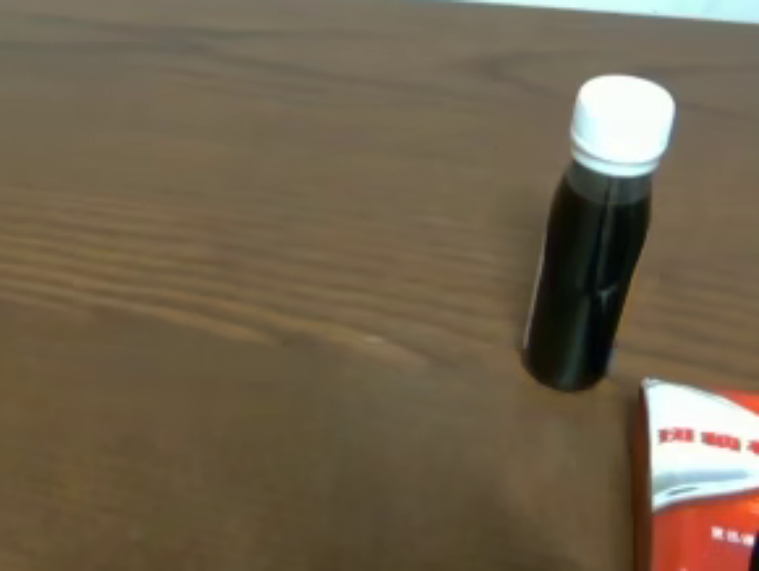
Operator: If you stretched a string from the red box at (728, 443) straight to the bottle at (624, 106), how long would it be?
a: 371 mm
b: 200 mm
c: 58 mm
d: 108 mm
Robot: d
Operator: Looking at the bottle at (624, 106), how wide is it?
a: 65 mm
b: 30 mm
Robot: b
